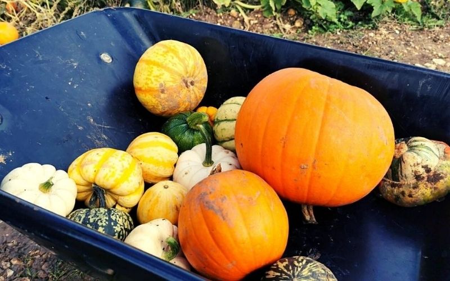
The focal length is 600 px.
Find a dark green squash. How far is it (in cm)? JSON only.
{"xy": [104, 217], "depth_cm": 87.7}
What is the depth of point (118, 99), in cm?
110.3
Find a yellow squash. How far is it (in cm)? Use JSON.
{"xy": [170, 78], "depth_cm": 104.6}
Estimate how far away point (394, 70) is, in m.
0.96
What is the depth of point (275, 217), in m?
0.81
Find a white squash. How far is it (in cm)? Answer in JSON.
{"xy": [198, 166], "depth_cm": 98.3}
